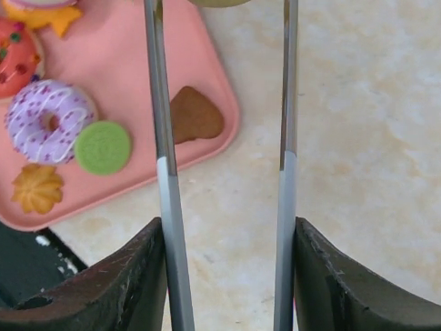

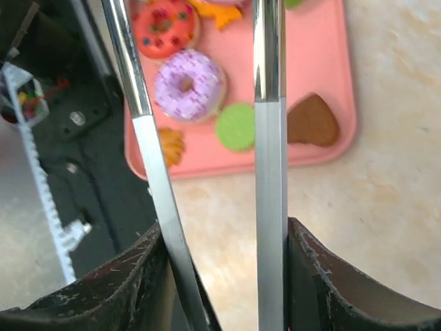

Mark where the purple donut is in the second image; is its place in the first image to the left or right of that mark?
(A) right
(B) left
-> B
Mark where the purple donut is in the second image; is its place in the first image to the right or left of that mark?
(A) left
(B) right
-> A
